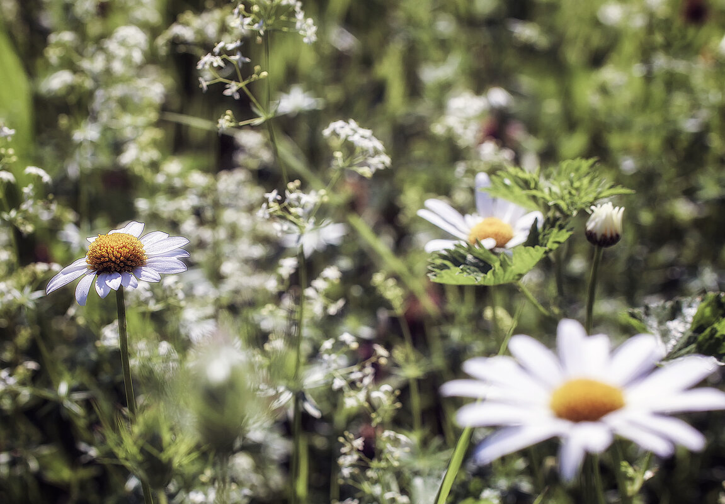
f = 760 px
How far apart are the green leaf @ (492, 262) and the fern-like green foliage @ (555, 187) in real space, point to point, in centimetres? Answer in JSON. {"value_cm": 4}
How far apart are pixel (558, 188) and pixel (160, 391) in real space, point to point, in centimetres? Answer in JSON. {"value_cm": 14}
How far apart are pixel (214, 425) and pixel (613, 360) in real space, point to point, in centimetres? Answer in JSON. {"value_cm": 10}
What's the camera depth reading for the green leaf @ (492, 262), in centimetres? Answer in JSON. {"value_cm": 23}
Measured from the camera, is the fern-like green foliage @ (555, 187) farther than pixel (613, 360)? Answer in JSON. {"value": true}
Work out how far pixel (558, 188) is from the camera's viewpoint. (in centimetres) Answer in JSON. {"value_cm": 25}
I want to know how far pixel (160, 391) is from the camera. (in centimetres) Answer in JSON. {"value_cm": 21}
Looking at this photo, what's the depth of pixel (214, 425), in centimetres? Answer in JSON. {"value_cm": 19}
